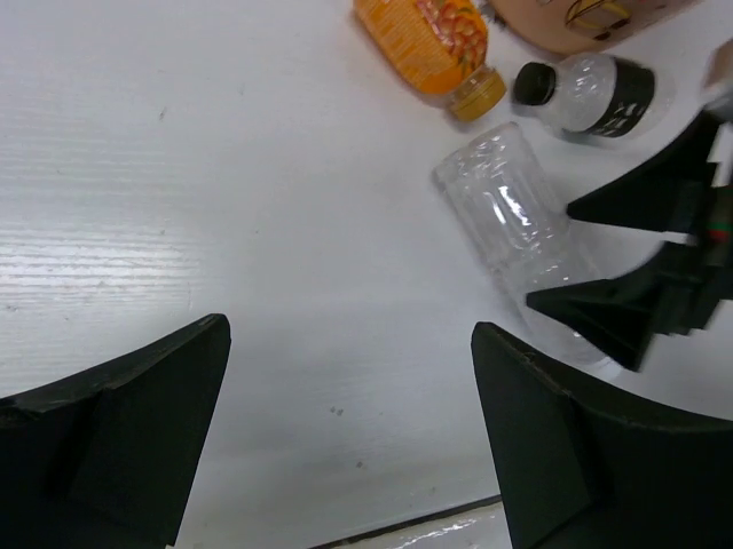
[request] How far into the scene is the orange bottle at pixel (430,34), counting from the camera? In centimeters, please. A rough figure will do. Just the number.
[reply] 28
[request] Need the farther of the tiny dark-labelled bottle at pixel (597,98) and the surface at (340,463) from the camera.
[reply] tiny dark-labelled bottle at pixel (597,98)
[request] Is the surface at (667,24) set back farther from the camera than the surface at (152,239)? Write 1 for yes and 0 for no.
[reply] 1
[request] Guess how far the surface at (465,312) is from the lens. In centimeters, please. A rough figure will do. Just the number.
[reply] 34
[request] What's the spatial distance between the orange bottle at pixel (430,34) and the surface at (56,327)? In centimeters, please. A rough figure will do. Just the number.
[reply] 28
